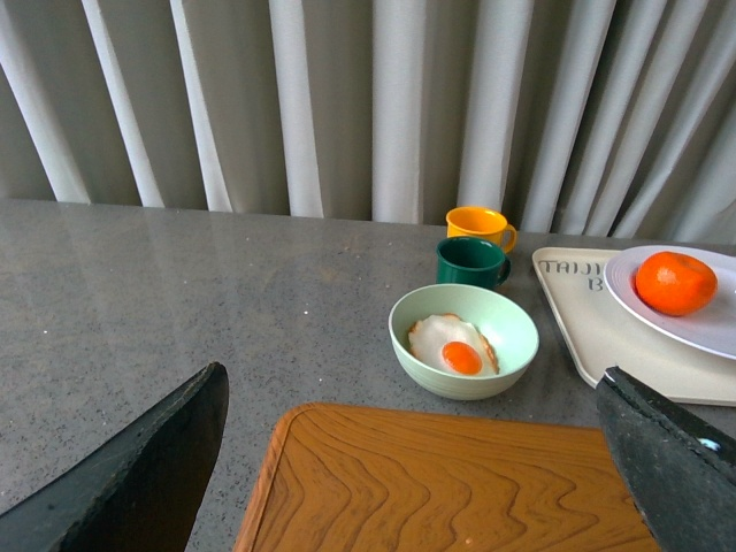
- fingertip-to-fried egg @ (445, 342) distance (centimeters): 33
